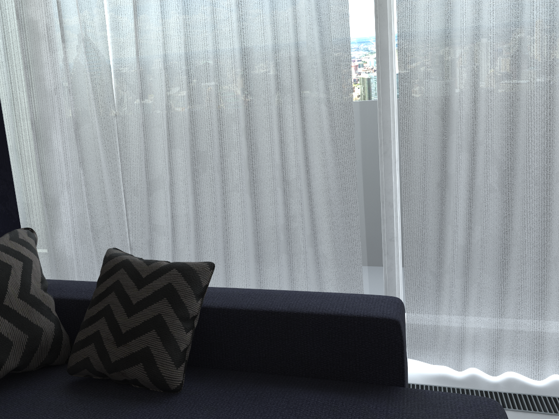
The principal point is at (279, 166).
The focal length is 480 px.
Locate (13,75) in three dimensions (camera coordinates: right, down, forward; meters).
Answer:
(-1.32, -0.45, 2.39)

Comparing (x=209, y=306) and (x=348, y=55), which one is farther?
(x=348, y=55)

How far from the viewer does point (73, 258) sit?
2.48 meters

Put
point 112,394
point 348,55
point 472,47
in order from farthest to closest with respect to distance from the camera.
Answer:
point 348,55 > point 472,47 > point 112,394

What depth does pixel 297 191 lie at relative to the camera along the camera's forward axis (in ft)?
6.92

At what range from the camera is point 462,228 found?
1.88m

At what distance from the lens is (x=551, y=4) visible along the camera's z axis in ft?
5.51

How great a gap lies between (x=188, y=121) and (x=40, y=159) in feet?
2.66

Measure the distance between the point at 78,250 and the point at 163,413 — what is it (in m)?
1.35

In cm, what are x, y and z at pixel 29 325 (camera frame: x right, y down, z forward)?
(-79, 50, 151)

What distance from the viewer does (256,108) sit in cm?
206

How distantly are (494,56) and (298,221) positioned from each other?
3.35ft

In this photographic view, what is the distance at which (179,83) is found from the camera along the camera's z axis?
2197 mm

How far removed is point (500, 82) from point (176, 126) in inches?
53.5

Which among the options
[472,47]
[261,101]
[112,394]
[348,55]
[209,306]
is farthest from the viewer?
[261,101]

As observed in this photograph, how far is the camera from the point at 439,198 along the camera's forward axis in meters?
1.84

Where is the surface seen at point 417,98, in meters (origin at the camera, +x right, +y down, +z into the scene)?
(0.53, -0.26, 1.86)

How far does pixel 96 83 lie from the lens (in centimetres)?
226

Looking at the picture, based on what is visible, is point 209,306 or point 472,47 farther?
point 472,47

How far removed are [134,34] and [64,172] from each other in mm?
760

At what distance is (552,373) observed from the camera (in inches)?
74.1

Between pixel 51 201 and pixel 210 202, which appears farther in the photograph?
pixel 51 201

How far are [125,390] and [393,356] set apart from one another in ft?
2.58
